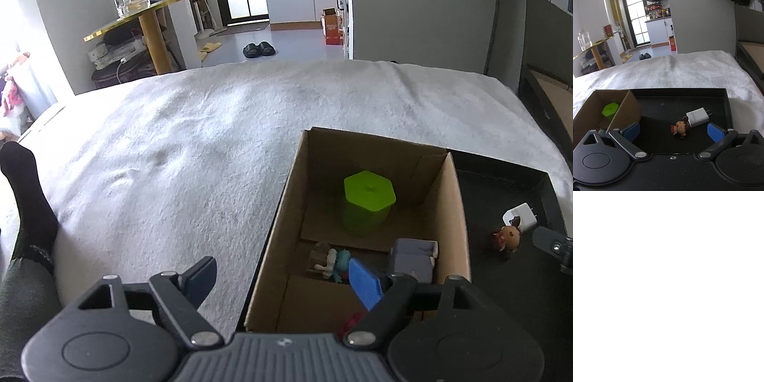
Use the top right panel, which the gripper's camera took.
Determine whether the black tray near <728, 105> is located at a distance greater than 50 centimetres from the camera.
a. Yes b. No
b. No
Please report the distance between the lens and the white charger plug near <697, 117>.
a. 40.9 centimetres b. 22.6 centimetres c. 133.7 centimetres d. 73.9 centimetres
b. 22.6 centimetres
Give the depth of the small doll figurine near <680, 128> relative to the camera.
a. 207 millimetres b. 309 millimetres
a. 207 millimetres
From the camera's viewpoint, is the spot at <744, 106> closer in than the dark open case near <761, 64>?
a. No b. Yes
b. Yes
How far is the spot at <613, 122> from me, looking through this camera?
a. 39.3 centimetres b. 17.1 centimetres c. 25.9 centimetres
b. 17.1 centimetres
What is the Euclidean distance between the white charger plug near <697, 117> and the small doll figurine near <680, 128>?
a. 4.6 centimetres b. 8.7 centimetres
a. 4.6 centimetres
